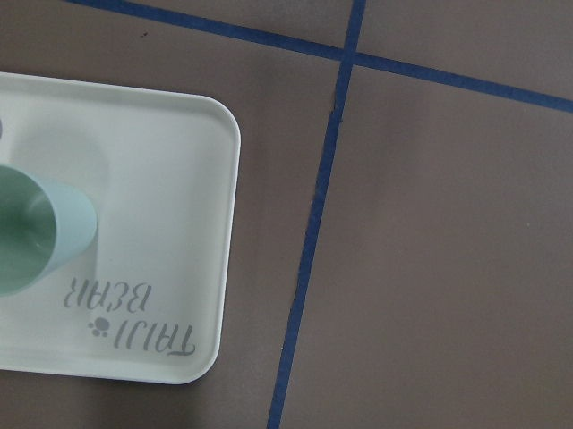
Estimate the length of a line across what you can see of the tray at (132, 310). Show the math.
Physical size: about 22.6 cm
Edge pixels: (96, 376), (122, 87)
Size in pixels = sqrt((122 - 96)^2 + (376 - 87)^2) = 290 px
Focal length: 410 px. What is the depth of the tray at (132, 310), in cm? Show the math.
Distance = focal length * physical size / size in pixels = 410 * 22.6 / 290 = 32.0 cm
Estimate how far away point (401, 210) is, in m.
0.340
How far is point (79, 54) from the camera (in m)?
0.317
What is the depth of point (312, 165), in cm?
33.3
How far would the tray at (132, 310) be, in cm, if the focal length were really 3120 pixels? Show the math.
Distance = focal length * physical size / size in pixels = 3120 * 22.6 / 290 = 243.1 cm
